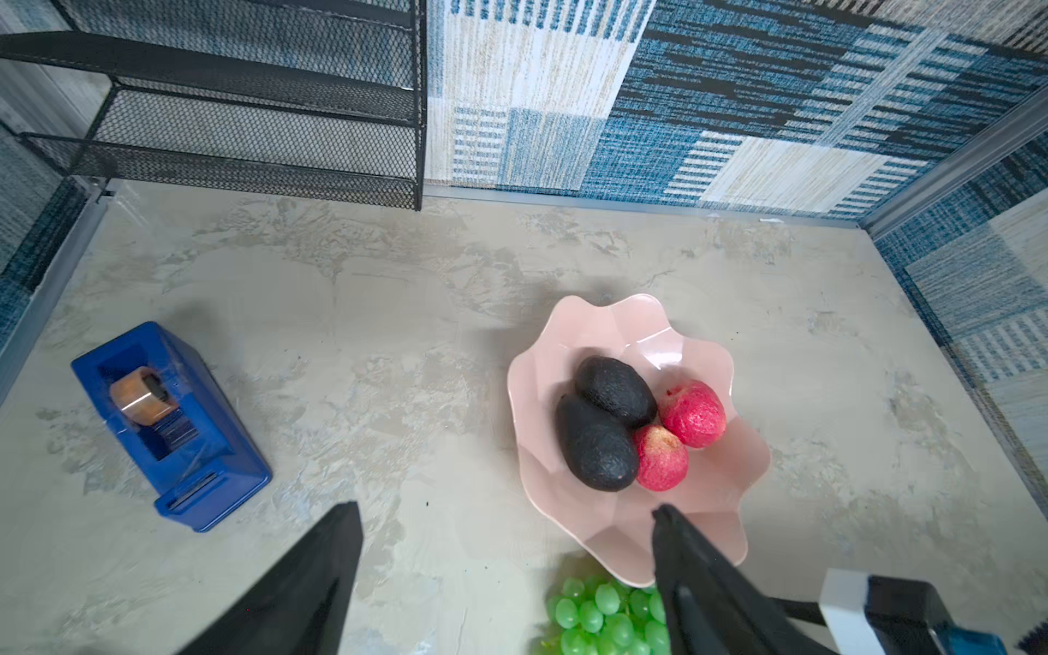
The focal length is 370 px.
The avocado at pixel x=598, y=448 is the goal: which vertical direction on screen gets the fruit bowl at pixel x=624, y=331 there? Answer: down
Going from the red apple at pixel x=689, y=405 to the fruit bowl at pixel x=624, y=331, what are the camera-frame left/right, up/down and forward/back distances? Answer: 0.041 m left, then 0.064 m up, then 0.067 m forward
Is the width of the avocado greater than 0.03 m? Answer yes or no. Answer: yes
